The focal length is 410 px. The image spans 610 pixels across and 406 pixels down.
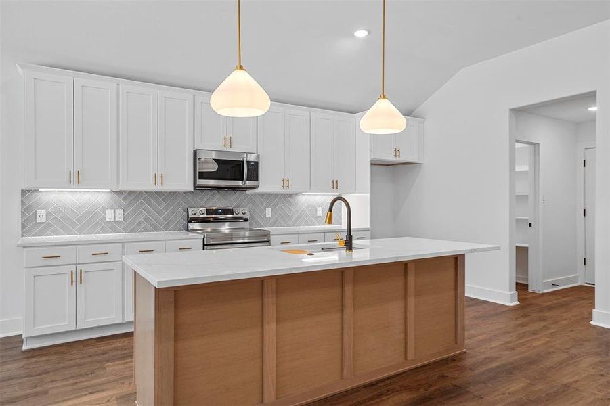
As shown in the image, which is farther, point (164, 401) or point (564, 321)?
point (564, 321)

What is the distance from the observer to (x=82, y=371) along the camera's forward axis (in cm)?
299

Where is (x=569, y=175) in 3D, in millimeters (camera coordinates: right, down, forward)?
(3943, -409, 6070)

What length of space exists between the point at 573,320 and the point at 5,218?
5.75 m

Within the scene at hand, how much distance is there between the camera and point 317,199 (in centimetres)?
573

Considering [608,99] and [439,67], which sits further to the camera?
[439,67]

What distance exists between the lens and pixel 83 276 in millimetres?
3631

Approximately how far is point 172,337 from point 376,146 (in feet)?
13.5

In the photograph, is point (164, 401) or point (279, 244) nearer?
point (164, 401)

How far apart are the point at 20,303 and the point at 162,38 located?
2.86m

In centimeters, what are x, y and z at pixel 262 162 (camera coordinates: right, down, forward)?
(-51, -48, 486)

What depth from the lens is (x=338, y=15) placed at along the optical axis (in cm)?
385

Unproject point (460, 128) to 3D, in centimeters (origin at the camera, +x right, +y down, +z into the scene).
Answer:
(209, -100, 548)

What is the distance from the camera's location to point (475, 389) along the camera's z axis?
270cm

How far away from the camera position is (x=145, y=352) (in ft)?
7.24

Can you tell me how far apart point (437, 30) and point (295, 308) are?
3.45m

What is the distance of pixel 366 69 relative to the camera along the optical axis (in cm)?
491

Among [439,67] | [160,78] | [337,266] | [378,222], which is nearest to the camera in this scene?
[337,266]

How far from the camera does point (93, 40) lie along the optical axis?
3.65 metres

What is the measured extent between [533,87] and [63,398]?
17.4 ft

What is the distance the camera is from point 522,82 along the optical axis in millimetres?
4754

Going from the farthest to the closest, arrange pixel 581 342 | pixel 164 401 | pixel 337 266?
pixel 581 342, pixel 337 266, pixel 164 401

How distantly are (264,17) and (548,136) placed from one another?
173 inches
